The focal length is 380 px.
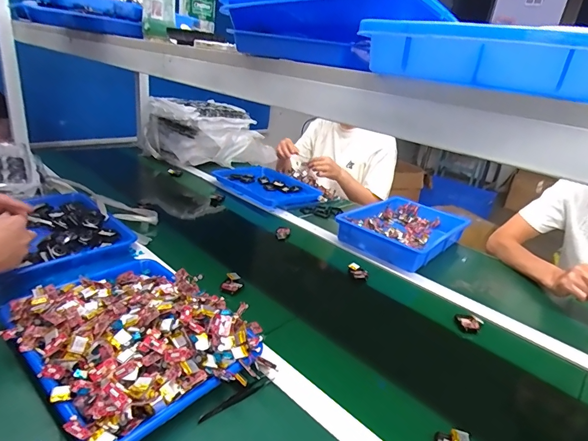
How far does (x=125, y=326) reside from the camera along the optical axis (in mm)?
490

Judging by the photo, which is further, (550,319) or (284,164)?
(284,164)

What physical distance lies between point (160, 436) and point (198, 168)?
107.6 centimetres

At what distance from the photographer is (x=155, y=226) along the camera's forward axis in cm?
93.8

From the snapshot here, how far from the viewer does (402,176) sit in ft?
8.360

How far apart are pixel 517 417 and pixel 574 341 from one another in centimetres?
33.8

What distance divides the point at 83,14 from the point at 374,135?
888mm

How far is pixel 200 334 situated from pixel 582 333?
2.518ft

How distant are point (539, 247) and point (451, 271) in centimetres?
54.6

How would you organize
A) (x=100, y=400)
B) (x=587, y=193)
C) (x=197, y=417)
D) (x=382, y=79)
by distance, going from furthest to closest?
(x=587, y=193) > (x=197, y=417) > (x=100, y=400) > (x=382, y=79)

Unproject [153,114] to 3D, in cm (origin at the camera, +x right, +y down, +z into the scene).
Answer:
(-53.0, -39.8, 142.2)

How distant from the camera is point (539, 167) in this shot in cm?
29.9

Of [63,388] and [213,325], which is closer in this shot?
[63,388]

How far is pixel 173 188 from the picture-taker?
1.353 m

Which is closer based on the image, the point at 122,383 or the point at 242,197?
the point at 122,383

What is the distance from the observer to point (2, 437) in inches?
17.16

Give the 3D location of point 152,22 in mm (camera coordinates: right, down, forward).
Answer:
(-262, -366, 697)

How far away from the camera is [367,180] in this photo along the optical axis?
131.9 cm

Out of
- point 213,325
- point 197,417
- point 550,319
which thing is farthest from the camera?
point 550,319

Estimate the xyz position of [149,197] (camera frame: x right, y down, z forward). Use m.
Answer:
(-0.541, -0.085, 1.415)

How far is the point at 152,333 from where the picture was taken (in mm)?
476

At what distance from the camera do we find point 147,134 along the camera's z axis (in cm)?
144.3

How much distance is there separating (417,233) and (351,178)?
0.322 meters
